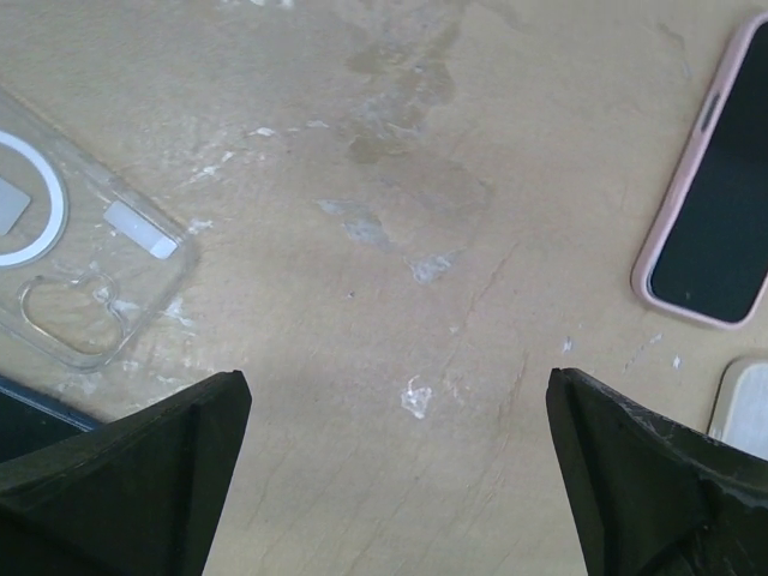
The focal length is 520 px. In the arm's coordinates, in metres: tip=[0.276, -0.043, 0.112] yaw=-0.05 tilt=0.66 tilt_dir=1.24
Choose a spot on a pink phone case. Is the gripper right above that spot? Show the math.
Pink phone case: pixel (696, 147)
Spot straight below the gripper: (364, 302)
Error right in the picture ≈ 0.163 m
Error up in the picture ≈ 0.075 m
Picture right, in the arm's axes = (cos(yaw), sin(yaw)) = (cos(-0.05), sin(-0.05)) = (0.999, -0.050)
Picture up, in the arm's axes = (-sin(yaw), cos(yaw)) = (0.050, 0.999)
Move = error right · picture right + error up · picture up = 0.163 · (0.999, -0.050) + 0.075 · (0.050, 0.999) = (0.167, 0.067) m
Target = tip + move = (0.276, -0.043) + (0.167, 0.067) = (0.443, 0.024) m
Distance to move = √(0.167² + 0.067²) = 0.180 m
Lined up (within 0.02 m)? 0.180 ≥ 0.02, so no
